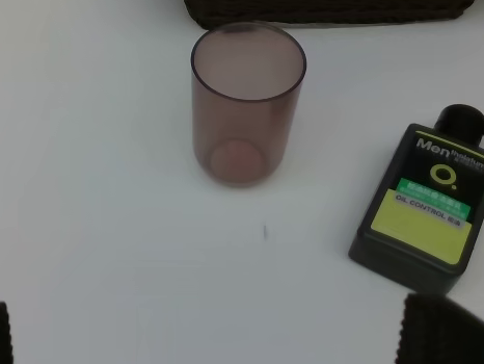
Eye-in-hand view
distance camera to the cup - 367 mm
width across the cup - 64 mm
